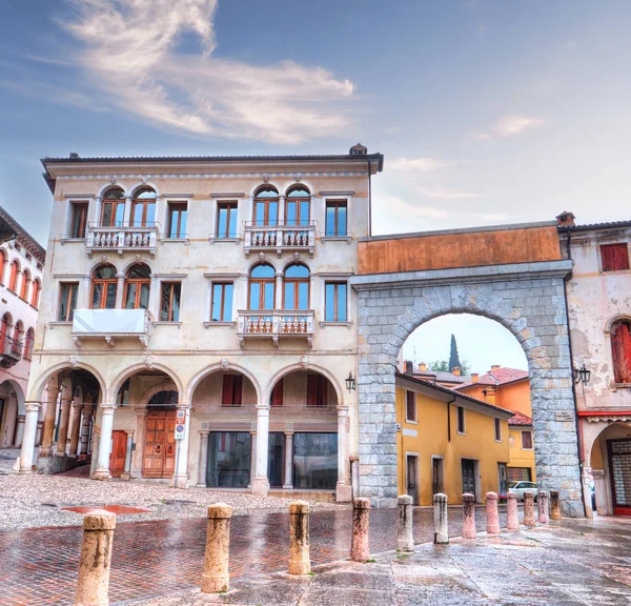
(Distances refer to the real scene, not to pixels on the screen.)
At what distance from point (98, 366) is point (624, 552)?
2035 cm

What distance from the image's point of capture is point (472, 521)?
13297 millimetres

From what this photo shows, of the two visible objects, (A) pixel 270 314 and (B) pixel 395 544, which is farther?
(A) pixel 270 314

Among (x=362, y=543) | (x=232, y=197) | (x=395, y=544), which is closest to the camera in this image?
(x=362, y=543)

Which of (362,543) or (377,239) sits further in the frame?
(377,239)

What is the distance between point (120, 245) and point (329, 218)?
8.75 meters

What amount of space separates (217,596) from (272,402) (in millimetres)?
20872

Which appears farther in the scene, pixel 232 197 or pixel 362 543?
pixel 232 197

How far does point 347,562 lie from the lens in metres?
9.44

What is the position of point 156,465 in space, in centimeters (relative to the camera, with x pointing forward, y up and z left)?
(2775, -694, 680)

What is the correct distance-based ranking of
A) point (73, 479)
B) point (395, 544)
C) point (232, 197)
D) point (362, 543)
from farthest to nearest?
point (232, 197) → point (73, 479) → point (395, 544) → point (362, 543)

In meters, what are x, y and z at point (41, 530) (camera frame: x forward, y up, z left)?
(12.77, -4.48, 5.39)

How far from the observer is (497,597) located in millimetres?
7359

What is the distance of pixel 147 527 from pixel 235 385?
13.8m

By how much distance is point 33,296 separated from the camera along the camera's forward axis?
39.8 m

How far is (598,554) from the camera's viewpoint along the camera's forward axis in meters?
11.8

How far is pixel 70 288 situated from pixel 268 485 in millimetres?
11646

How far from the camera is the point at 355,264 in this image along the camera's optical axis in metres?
26.4

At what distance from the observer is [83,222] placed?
1115 inches

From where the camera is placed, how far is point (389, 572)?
339 inches

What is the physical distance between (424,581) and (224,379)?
2045 cm

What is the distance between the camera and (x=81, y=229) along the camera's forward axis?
28234mm

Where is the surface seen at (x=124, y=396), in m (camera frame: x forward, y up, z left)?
(28.66, -4.10, 8.42)
